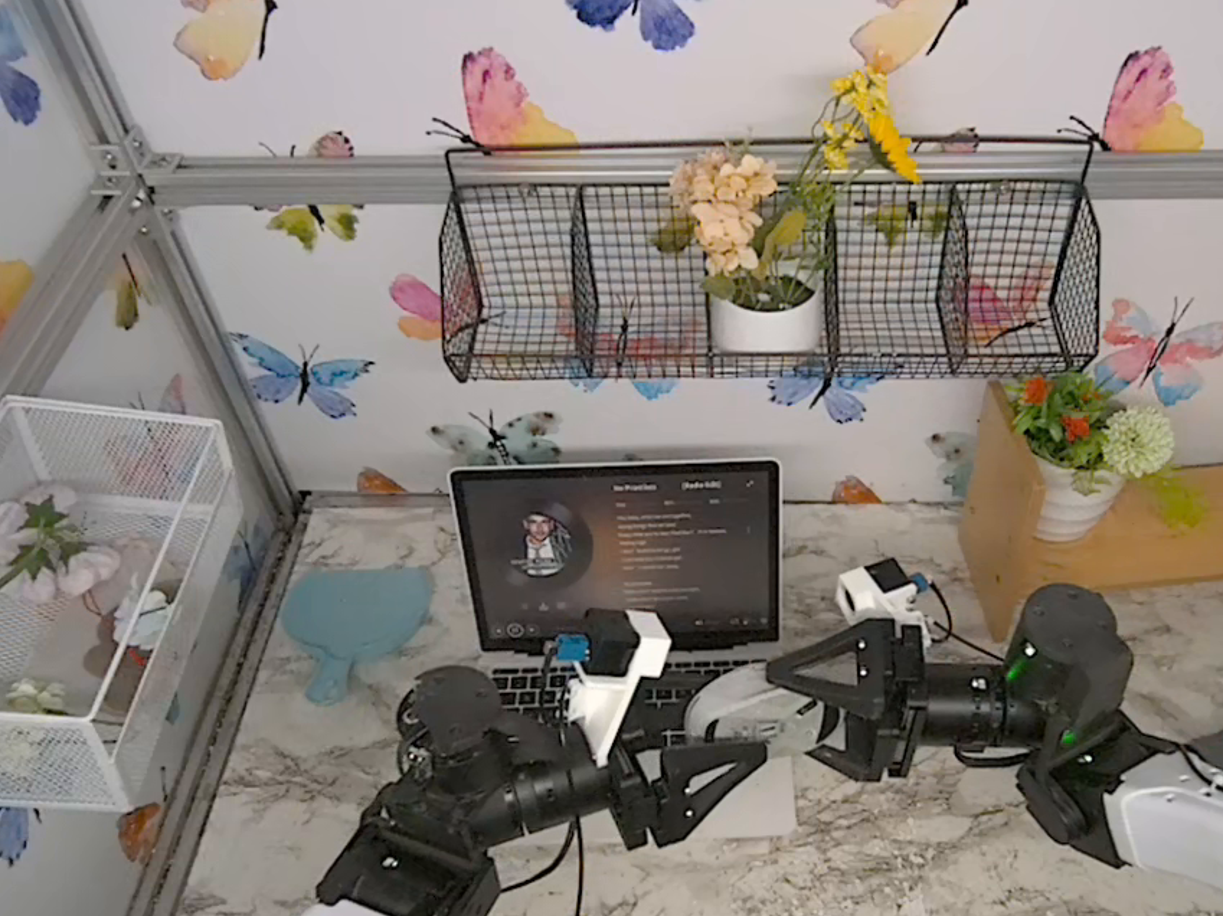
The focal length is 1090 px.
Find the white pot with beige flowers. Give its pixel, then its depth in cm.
(758, 238), 84.9 cm
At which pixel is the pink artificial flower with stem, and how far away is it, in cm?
(38, 546), 72.4 cm
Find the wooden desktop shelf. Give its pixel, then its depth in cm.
(1154, 533), 109.4 cm
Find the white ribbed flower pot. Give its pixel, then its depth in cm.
(1062, 516), 105.5 cm
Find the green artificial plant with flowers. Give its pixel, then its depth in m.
(1073, 419), 0.976 m
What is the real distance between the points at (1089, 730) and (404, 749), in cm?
42.0
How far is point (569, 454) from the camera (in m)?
1.22
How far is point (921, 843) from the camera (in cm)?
97.0
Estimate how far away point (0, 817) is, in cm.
82.7
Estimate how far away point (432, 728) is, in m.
0.58
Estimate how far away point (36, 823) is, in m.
0.87
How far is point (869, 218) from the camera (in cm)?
97.1
